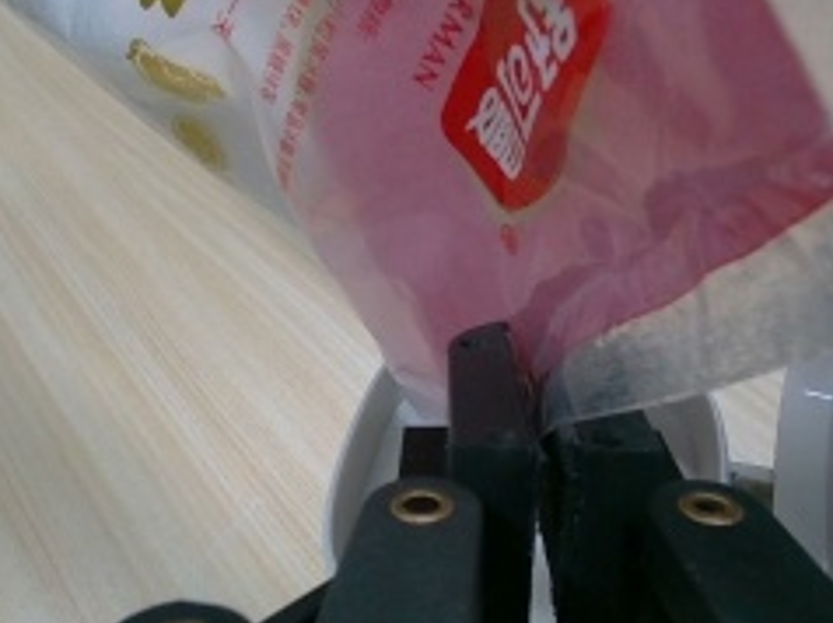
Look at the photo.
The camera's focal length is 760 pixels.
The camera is 9.4 inches above the table.
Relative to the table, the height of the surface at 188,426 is 0.0 inches.
